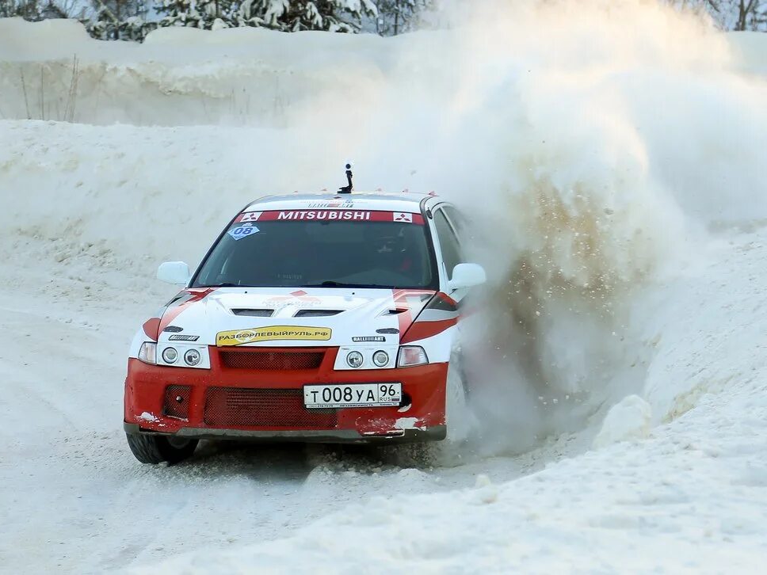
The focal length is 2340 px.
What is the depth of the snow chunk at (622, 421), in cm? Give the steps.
Edge pixels: (597, 433), (650, 433)
Physical size ≈ 26.5 cm
Size in pixels = 650 − 597 = 53 px
Depth = focal length × physical size ÷ size in pixels = 2340 × 26.5 ÷ 53 = 1170.0 cm
